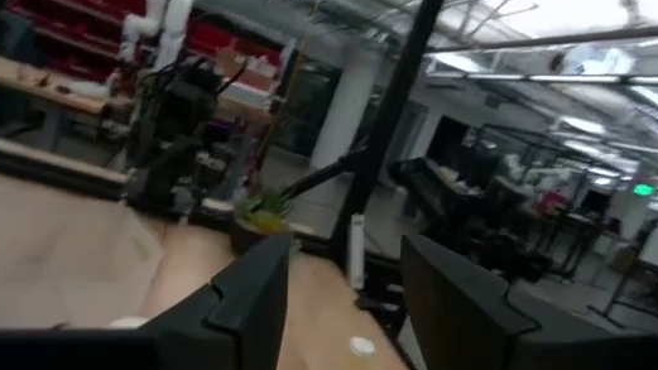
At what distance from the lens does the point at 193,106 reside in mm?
581

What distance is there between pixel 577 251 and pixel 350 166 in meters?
4.752

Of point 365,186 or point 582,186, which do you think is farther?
point 582,186

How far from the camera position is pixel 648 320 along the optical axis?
4002mm

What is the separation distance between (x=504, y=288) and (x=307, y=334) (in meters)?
0.487

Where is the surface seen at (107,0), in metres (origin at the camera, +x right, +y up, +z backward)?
(-2.067, 1.726, -3.704)

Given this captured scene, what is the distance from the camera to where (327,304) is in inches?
24.68

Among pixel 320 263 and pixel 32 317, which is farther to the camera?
pixel 320 263

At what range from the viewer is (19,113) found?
3142mm

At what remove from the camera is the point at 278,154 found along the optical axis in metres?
5.199

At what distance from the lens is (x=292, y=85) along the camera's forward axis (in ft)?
16.750

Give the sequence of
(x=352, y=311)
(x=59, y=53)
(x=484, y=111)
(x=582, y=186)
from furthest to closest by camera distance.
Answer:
(x=484, y=111), (x=582, y=186), (x=59, y=53), (x=352, y=311)

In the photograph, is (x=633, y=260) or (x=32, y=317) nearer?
(x=32, y=317)

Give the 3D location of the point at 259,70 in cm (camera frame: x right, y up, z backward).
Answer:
(-50.1, 82.7, -292.1)

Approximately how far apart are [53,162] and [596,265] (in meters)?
5.292

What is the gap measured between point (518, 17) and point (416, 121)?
1.585 meters

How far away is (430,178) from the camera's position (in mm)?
963

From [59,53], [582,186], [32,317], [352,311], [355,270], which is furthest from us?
[582,186]

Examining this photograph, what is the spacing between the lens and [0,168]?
2.057ft

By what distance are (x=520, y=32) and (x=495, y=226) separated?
4.772 meters

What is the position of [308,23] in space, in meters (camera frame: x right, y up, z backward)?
(-0.255, 2.026, -5.099)

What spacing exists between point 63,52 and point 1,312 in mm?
4138

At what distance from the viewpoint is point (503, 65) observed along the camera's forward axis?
523.9 centimetres
